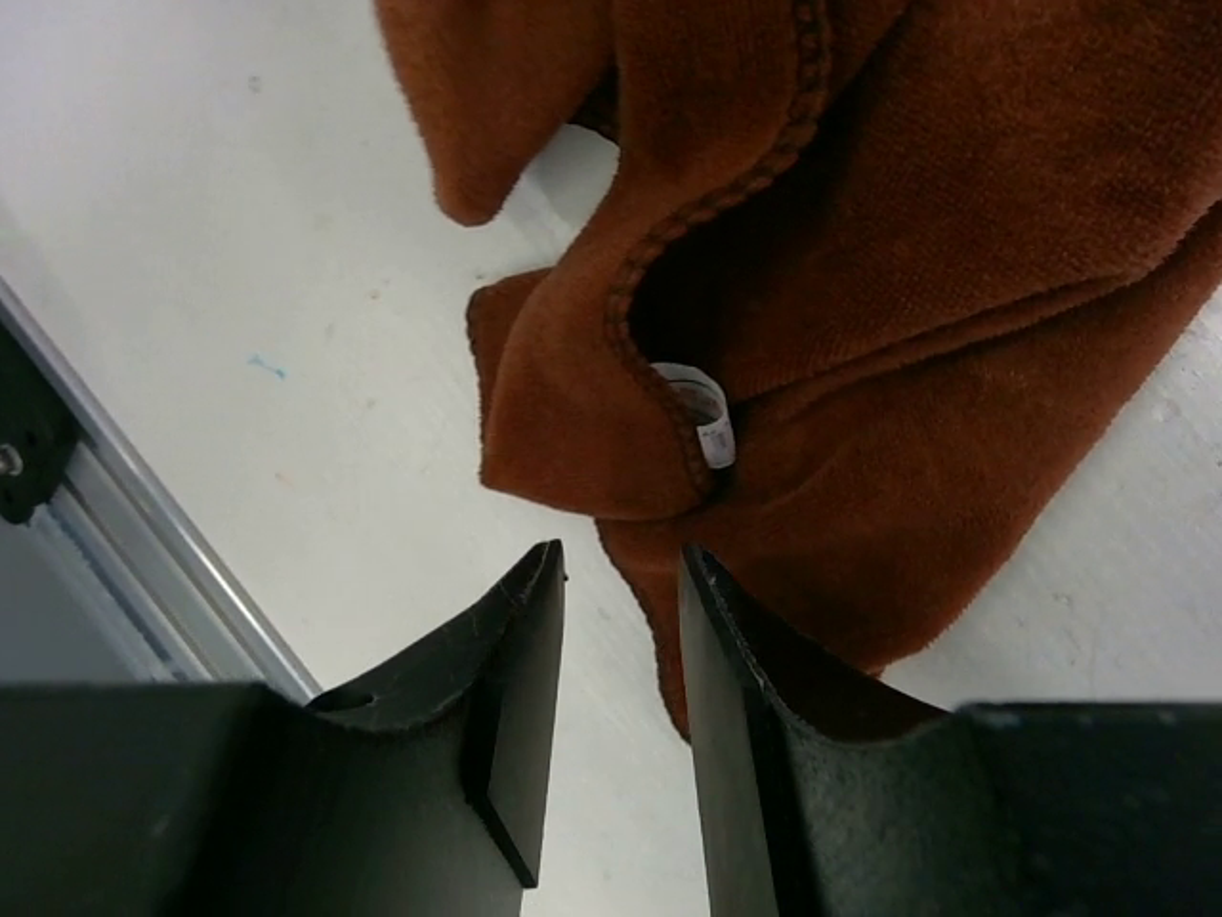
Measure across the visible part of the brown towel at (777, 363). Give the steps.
Real size ≈ 13.7 cm
Edges: (478, 363), (1156, 363)
Size in the image = 1156 − 478 = 678 px
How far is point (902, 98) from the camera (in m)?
0.108
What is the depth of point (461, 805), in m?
0.063
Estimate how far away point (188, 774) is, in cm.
3.1
